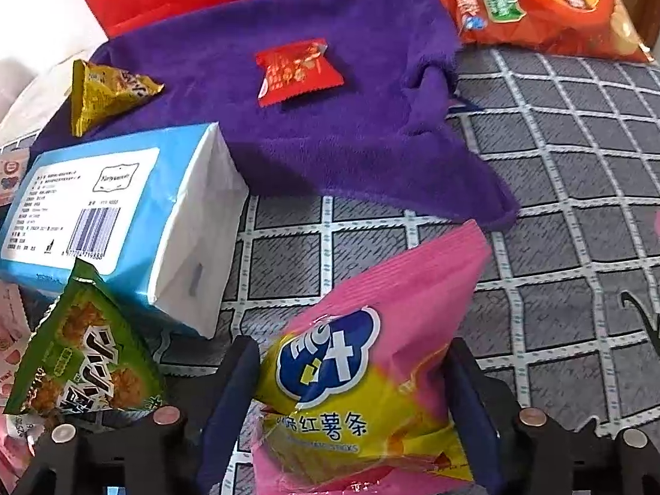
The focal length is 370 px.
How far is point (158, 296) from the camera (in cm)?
12.3
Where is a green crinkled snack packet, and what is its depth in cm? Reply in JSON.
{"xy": [84, 351], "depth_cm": 10.9}
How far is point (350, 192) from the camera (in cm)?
19.0
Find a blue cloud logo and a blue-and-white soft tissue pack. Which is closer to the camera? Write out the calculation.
Blue cloud logo: pixel (348, 349), depth ≈ 9.6 cm
Blue-and-white soft tissue pack: pixel (114, 207), depth ≈ 13.8 cm
Comparison: 9.6 < 13.8
Closer to the camera: blue cloud logo
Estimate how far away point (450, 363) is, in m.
0.100
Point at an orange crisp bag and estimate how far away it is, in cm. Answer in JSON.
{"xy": [534, 2], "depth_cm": 22.0}
